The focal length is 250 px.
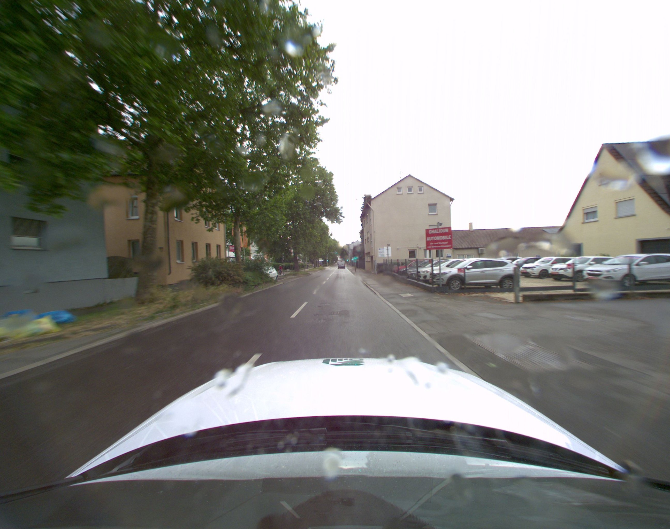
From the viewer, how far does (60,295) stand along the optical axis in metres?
10.5

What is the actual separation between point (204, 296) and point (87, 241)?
23.2 feet

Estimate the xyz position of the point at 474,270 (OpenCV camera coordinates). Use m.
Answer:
(6.84, 0.35, 12.67)

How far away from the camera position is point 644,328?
5145 mm

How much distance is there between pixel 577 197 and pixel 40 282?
3573cm

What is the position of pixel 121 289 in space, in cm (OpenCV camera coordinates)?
(-1167, 143, 1342)

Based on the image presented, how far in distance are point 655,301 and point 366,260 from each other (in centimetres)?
3524

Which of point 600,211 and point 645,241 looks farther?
point 600,211

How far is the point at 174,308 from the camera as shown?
26.6 feet

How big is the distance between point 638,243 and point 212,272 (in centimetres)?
2839

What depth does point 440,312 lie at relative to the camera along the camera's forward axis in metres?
7.38

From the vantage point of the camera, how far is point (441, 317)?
685 centimetres

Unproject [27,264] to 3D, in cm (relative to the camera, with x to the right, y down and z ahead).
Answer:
(-1164, 4, 933)

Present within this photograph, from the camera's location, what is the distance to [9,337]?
16.8 ft

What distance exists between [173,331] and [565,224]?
31363 millimetres

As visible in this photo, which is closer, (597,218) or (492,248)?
(597,218)

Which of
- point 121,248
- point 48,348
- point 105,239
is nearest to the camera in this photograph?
point 48,348

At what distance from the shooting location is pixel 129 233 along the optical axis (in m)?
16.7

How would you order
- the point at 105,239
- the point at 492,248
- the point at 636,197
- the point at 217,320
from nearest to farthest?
1. the point at 217,320
2. the point at 105,239
3. the point at 636,197
4. the point at 492,248

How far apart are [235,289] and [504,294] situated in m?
12.8

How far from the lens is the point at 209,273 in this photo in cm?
1186

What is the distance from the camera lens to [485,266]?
12.7 metres

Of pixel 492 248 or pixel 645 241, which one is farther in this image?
pixel 492 248
